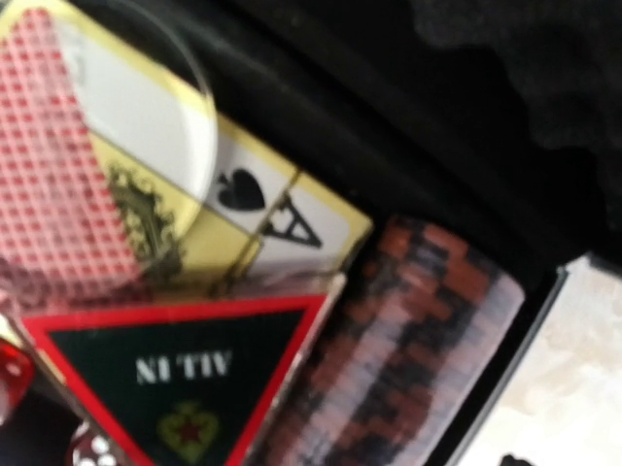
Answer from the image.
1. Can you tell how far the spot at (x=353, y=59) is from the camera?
Approximately 9 cm.
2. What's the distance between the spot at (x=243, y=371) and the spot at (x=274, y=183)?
Approximately 4 cm.
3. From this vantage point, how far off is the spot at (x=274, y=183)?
Approximately 10 cm.
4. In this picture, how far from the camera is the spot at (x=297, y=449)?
Approximately 10 cm.
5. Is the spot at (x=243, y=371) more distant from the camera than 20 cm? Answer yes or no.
No.
